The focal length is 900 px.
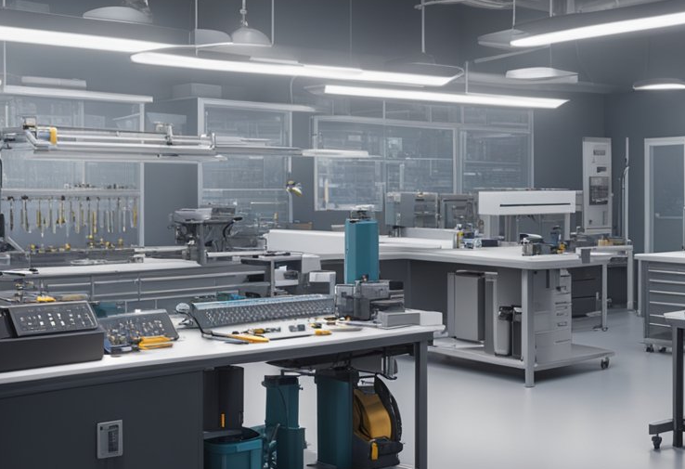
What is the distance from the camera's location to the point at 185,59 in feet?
17.3

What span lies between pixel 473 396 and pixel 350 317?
82.7 inches

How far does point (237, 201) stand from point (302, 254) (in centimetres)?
184

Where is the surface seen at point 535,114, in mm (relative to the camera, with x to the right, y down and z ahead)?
(2434, -1514, 11208)

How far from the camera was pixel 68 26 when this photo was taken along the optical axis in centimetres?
383

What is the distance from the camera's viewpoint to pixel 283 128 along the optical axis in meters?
9.22

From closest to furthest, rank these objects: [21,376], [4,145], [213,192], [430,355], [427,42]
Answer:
[21,376]
[4,145]
[430,355]
[213,192]
[427,42]

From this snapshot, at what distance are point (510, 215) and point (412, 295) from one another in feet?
4.64

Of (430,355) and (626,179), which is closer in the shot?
(430,355)

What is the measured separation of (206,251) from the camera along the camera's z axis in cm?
700

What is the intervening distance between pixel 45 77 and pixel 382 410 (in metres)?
5.29

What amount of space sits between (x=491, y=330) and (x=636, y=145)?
5367 mm

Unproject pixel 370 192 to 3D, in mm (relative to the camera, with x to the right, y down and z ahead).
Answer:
(320, -465, 10017)

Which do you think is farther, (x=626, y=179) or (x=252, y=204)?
(x=626, y=179)

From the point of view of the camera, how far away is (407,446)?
4.79 metres

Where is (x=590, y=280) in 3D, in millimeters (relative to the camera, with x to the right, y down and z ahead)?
(2516, 470, 8937)

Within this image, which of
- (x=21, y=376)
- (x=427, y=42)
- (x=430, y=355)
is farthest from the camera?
(x=427, y=42)

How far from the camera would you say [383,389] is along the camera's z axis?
13.6ft

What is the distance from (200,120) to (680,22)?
5.05m

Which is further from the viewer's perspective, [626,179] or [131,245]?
[626,179]

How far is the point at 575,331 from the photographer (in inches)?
346

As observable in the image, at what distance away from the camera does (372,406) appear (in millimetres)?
4066

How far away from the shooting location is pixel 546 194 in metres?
8.54
